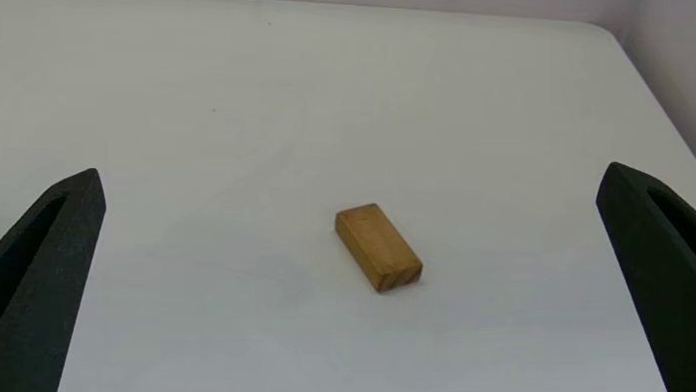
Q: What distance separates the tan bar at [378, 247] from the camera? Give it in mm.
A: 372 millimeters
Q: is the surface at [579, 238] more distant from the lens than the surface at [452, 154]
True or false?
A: False
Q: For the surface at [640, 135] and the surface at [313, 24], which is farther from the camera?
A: The surface at [313, 24]
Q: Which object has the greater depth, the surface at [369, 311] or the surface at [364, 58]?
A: The surface at [364, 58]
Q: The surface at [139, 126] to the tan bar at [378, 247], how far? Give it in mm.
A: 218 millimeters
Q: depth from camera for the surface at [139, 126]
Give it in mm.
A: 474 millimeters
